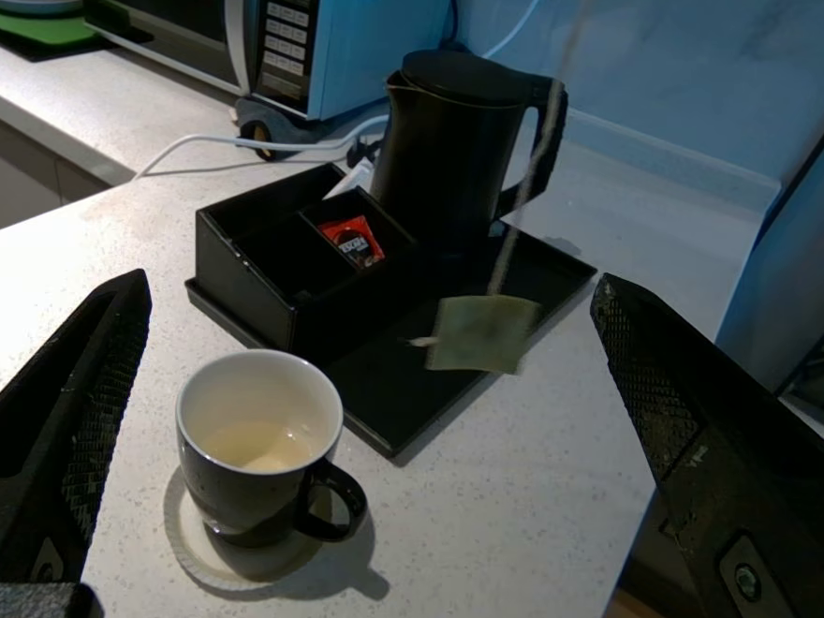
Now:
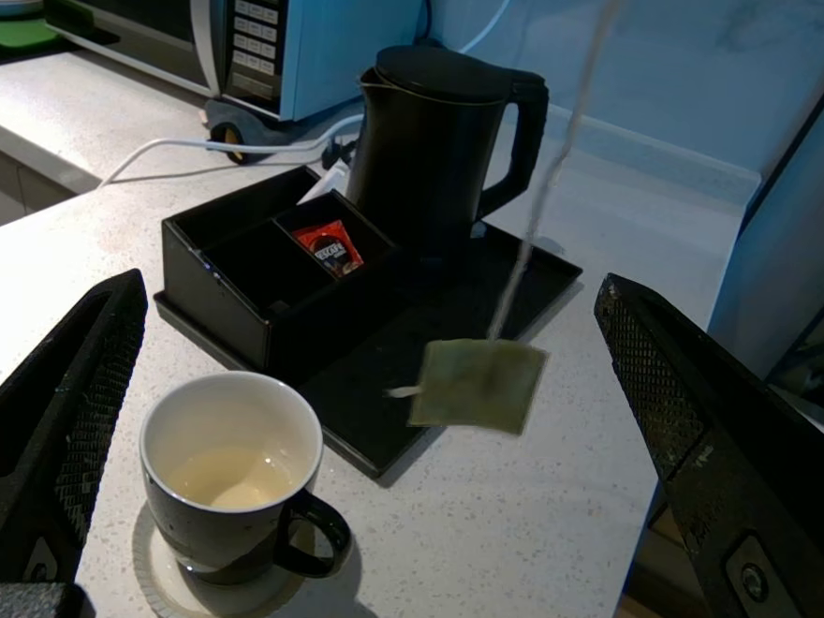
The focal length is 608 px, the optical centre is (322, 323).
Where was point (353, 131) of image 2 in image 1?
[378, 131]
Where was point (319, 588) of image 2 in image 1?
[335, 555]
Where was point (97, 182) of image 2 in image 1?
[132, 174]
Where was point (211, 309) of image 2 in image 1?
[239, 295]
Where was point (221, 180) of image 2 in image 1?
[249, 175]
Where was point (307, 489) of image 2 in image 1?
[327, 458]
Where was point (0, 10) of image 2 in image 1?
[41, 9]
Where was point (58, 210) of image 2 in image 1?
[93, 201]
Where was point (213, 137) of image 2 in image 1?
[243, 134]
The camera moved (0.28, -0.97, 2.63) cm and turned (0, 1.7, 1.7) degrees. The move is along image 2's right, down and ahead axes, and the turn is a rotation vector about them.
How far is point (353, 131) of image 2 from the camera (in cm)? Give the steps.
Same point in image 1: (378, 131)
Lens distortion: small
With the camera's turn undone = (378, 131) rotated by (0, -1.7, -1.7) degrees = (354, 130)
Disparity in x = 354 − 353 = 1 px, too small to triangulate
Depth by eye ≈ 80.7 cm
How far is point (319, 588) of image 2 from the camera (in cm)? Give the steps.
Same point in image 1: (335, 555)
Lens distortion: small
With the camera's turn undone = (335, 555) rotated by (0, -1.7, -1.7) degrees = (324, 555)
Disparity in y = 555 − 588 = -33 px
Pixels from centre = 555 − 323 = 232 px
Depth = (focal length × move down − pixels from centre × move ahead) ÷ disparity = (608 × (-0.97) − 232 × 2.63) ÷ (-33) = (-589.76 − 610.16) ÷ (-33) = -1199.92 ÷ (-33) = 36.4 cm
